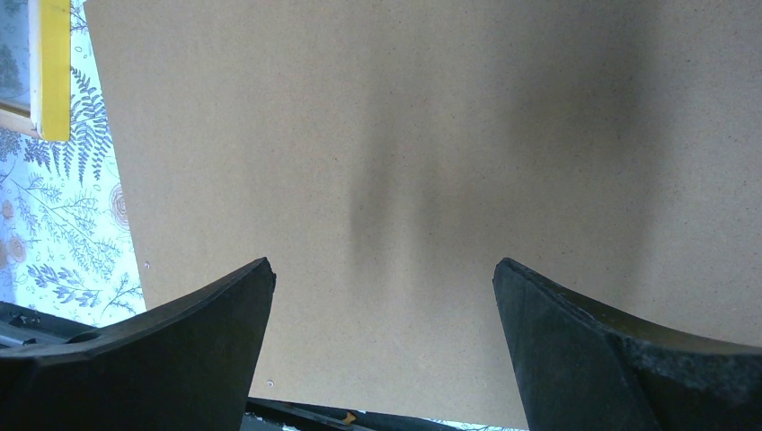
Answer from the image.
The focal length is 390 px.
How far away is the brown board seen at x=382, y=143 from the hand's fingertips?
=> about 8.9 centimetres
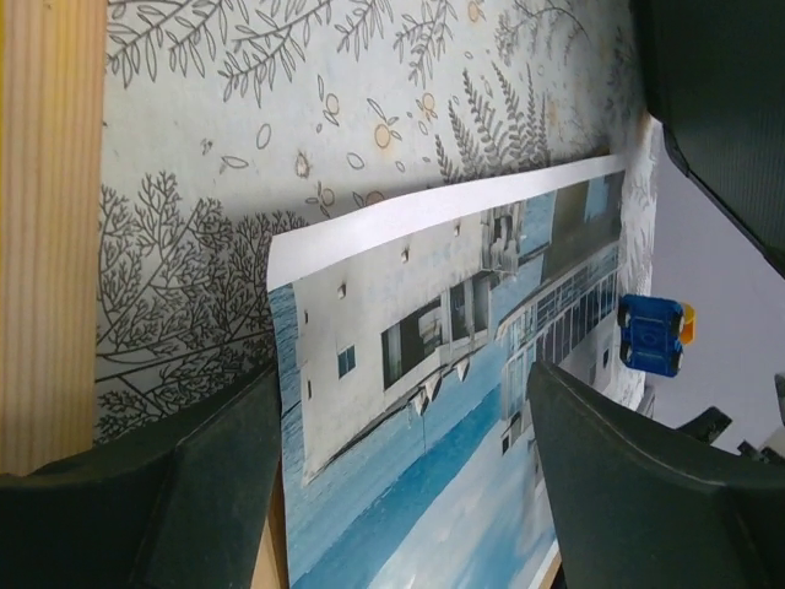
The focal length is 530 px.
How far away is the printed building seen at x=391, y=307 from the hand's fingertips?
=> about 4.4 centimetres
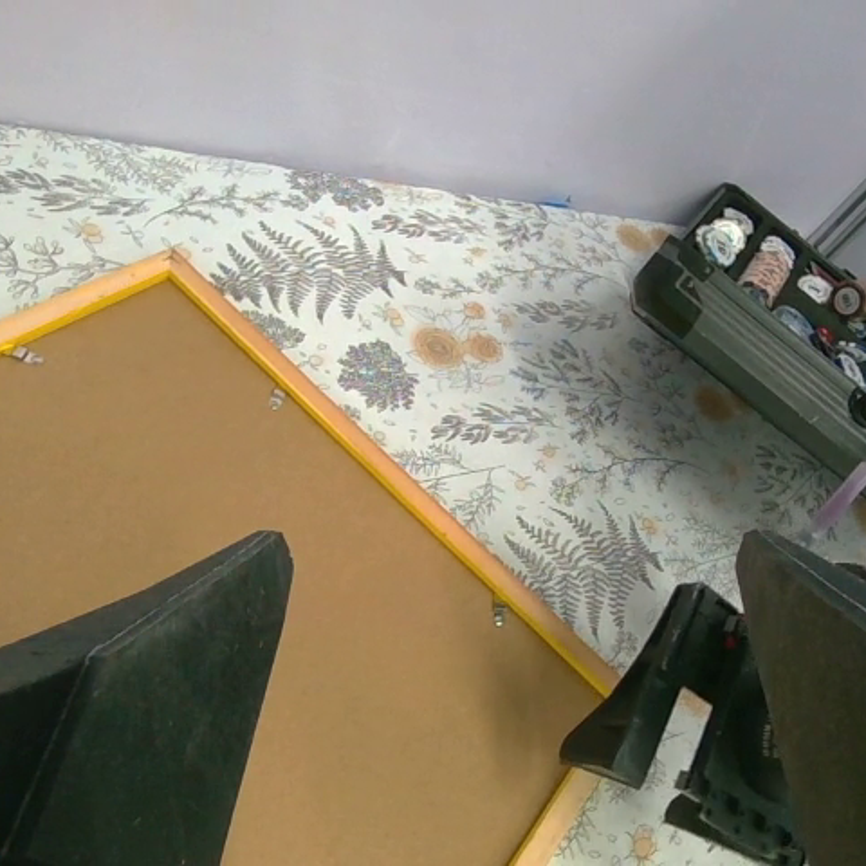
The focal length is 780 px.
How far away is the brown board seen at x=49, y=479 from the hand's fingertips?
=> about 38.3 centimetres
